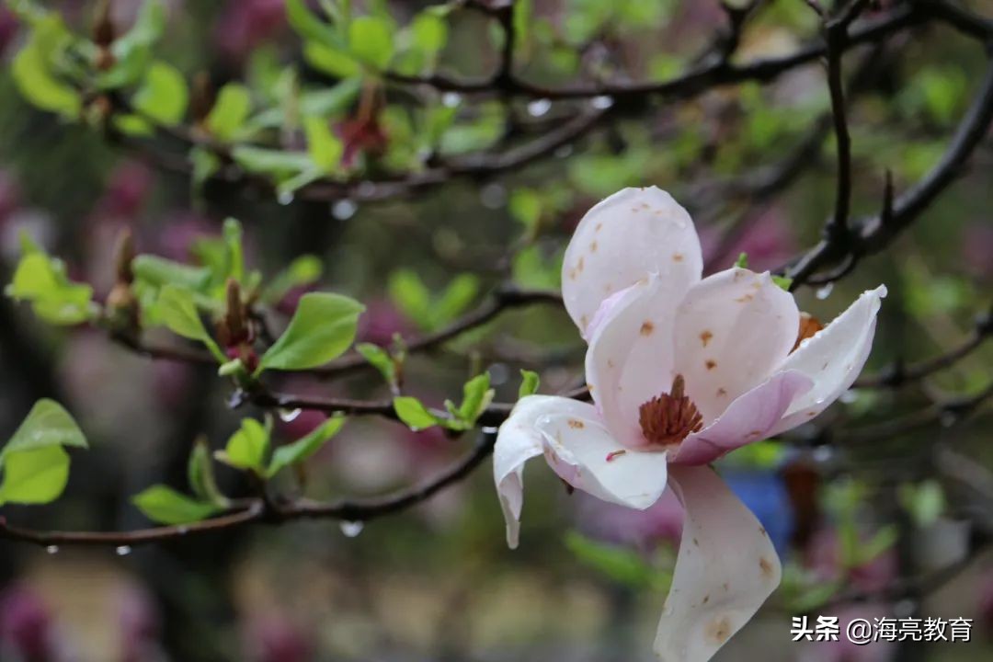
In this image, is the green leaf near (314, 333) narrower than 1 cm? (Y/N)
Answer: N
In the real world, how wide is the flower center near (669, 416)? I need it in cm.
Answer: ~2.2 cm
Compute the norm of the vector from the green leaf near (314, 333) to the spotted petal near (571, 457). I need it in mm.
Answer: ~154 mm
